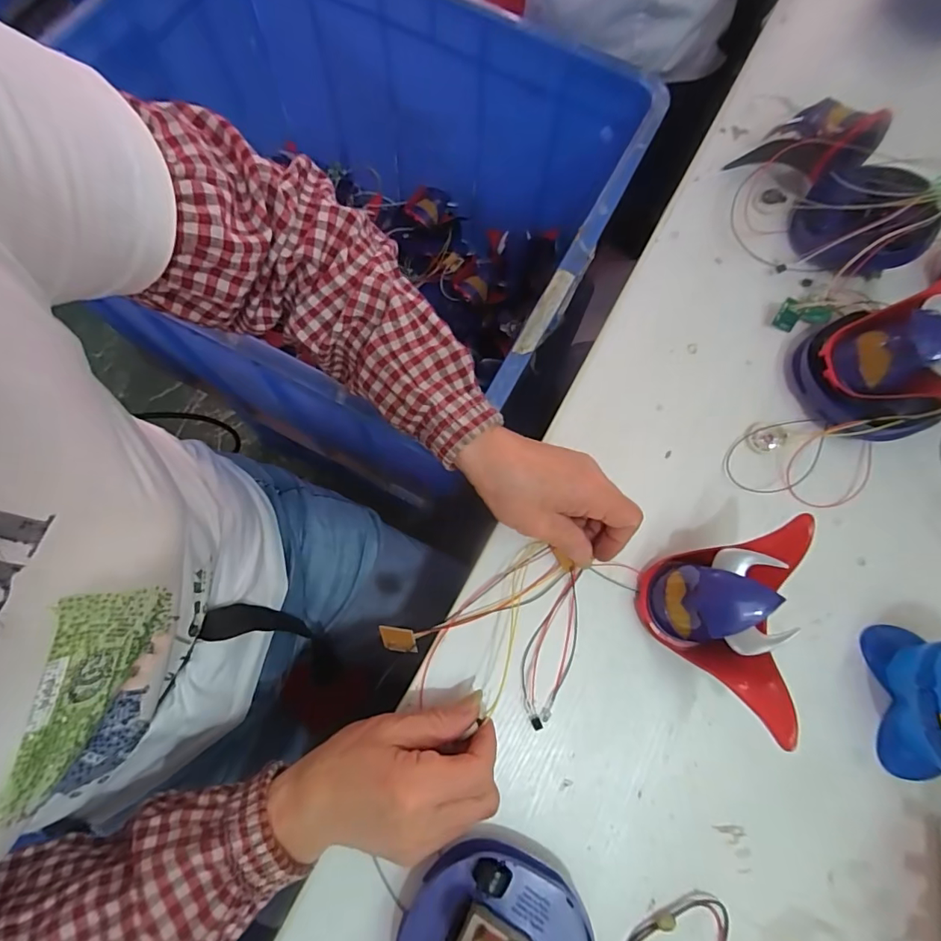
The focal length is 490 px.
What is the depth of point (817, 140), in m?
0.400
